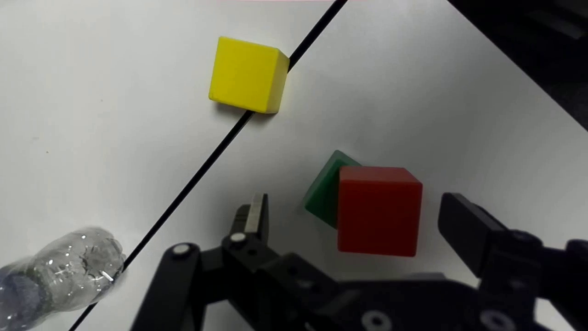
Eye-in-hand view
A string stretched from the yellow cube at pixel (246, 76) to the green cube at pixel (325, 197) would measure 4.5 inches.
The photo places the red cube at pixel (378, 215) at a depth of 7.8 inches.
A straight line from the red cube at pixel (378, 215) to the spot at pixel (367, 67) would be 5.5 inches long.
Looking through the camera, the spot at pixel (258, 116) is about 11.7 inches away.
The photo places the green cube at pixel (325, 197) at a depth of 9.9 inches.
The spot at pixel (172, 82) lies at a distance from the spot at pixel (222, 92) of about 3.4 inches.
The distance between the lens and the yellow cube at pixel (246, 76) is 9.5 inches.
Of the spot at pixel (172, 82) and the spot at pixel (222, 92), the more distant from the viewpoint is the spot at pixel (172, 82).
